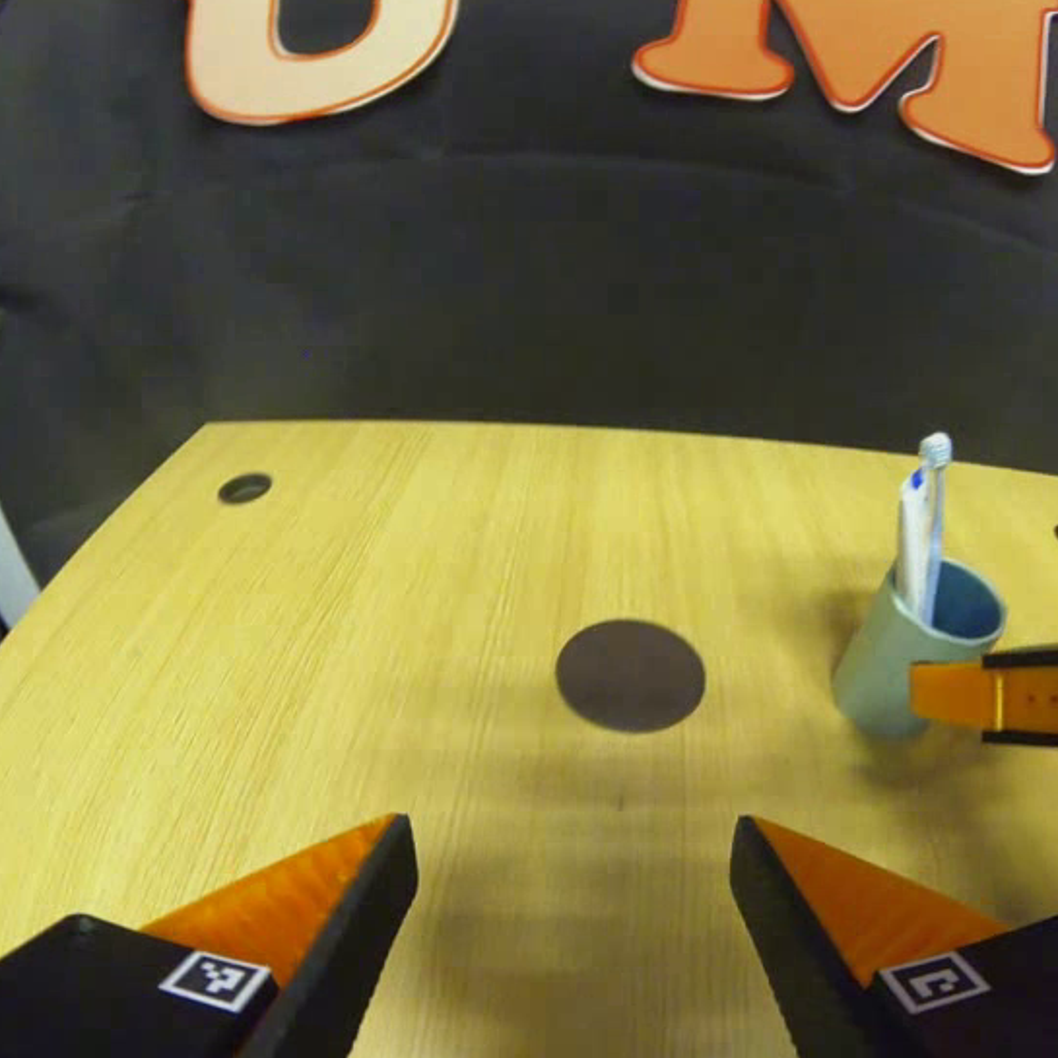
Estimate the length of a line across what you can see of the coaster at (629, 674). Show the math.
True span ≈ 8.2 cm
Edges: (556, 676), (705, 676)
Span in pixels = 705 − 556 = 149 px
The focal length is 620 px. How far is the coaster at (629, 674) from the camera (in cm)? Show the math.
Depth = focal length × true span / span in pixels = 620 × 8.2 / 149 = 34.1 cm
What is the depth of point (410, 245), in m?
0.450
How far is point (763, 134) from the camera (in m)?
0.358
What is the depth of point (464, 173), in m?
0.405
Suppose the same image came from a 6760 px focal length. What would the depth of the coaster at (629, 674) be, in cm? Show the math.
Depth = focal length × true span / span in pixels = 6760 × 8.2 / 149 = 372.0 cm
